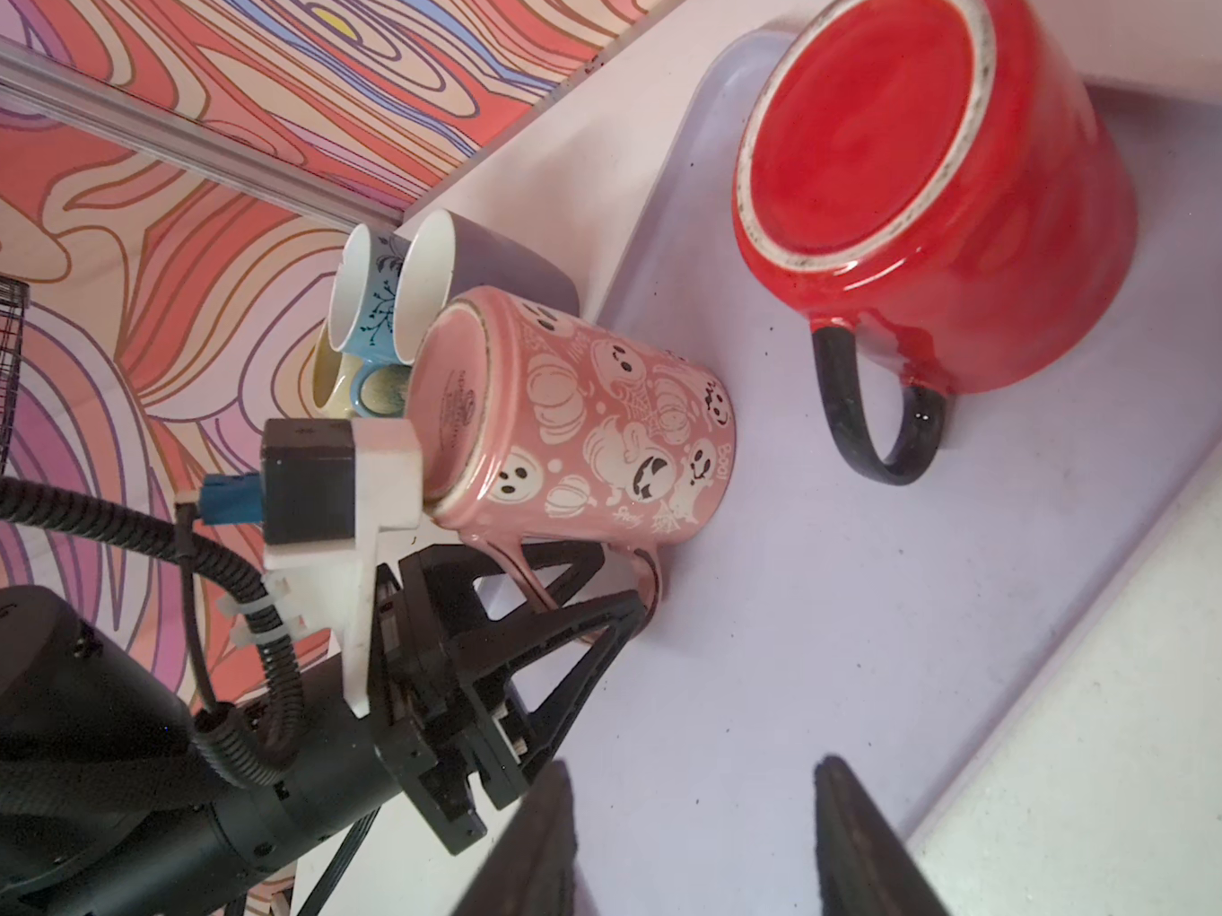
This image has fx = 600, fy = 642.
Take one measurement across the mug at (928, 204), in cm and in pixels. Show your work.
Real span ≈ 11.3 cm
Edge pixels: (828, 7), (1018, 379)
Apparent span = √((1018 − 828)² + (379 − 7)²) = 418 px
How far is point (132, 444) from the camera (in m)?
0.59
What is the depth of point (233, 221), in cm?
65.2
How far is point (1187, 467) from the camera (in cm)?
15.9
